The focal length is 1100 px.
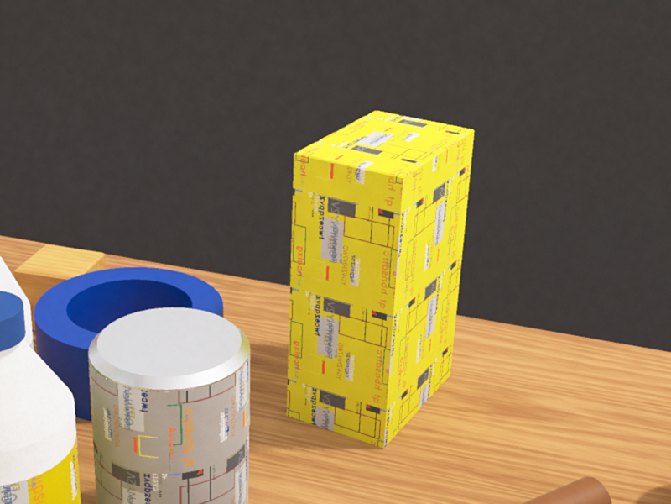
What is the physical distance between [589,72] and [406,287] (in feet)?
1.45

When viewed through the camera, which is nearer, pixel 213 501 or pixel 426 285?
pixel 213 501

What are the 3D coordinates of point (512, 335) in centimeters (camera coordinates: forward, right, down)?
(76.0, 12.2, 5.8)

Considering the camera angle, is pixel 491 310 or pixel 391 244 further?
pixel 491 310

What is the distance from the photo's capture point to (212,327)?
520 millimetres

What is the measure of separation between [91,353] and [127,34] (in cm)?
64.2

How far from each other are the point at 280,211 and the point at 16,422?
2.251 feet

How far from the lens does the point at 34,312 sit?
25.89 inches

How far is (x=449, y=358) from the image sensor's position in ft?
2.29

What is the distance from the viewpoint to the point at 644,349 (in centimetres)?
75.0

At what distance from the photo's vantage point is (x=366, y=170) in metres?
0.57

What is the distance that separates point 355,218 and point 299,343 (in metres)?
0.09

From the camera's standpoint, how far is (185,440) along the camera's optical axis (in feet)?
1.60

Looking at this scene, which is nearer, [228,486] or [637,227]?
[228,486]

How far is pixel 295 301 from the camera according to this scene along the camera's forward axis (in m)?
0.62

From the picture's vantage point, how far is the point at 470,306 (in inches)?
42.56

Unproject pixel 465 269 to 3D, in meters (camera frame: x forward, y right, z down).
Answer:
(1.067, 0.127, 0.017)
